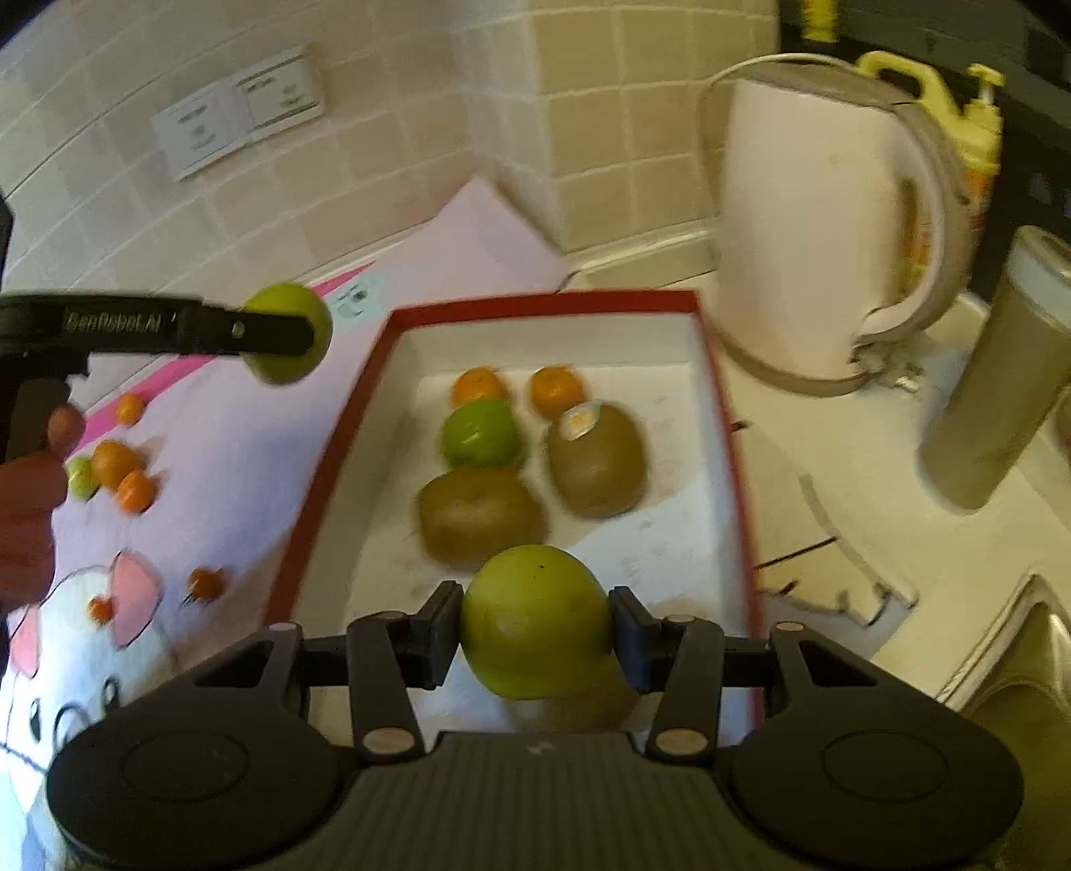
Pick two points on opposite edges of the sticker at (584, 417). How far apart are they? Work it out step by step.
Actual size ≈ 2.4 cm
Edges: (560, 431), (599, 410)
Size in pixels = √((599 - 560)² + (431 - 410)²) = 44 px
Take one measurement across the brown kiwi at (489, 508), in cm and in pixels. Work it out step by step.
Actual size ≈ 6.1 cm
Edges: (421, 536), (531, 492)
Size in pixels = √((531 - 421)² + (536 - 492)²) = 118 px
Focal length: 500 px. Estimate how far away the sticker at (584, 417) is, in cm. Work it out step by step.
Depth = focal length · actual size / size in pixels = 500 · 2.4 / 44 = 27.3 cm
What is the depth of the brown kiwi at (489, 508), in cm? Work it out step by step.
Depth = focal length · actual size / size in pixels = 500 · 6.1 / 118 = 25.8 cm
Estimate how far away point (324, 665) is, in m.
0.087
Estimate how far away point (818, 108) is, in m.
0.195
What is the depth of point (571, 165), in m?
0.354
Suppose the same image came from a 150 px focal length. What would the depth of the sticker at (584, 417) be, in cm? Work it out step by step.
Depth = focal length · actual size / size in pixels = 150 · 2.4 / 44 = 8.2 cm
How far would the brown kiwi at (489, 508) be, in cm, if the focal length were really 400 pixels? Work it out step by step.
Depth = focal length · actual size / size in pixels = 400 · 6.1 / 118 = 20.7 cm
